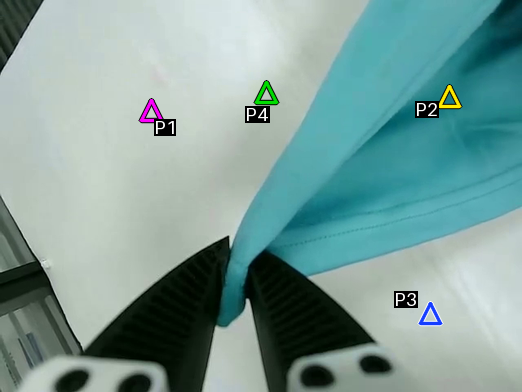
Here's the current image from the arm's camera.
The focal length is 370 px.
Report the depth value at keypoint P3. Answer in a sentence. That's 265 mm.
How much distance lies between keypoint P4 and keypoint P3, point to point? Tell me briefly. Around 205 mm.
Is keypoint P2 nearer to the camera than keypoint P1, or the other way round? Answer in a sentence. That would be keypoint P2.
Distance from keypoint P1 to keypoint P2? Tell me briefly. Approximately 249 mm.
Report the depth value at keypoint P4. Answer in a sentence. It's about 291 mm away.
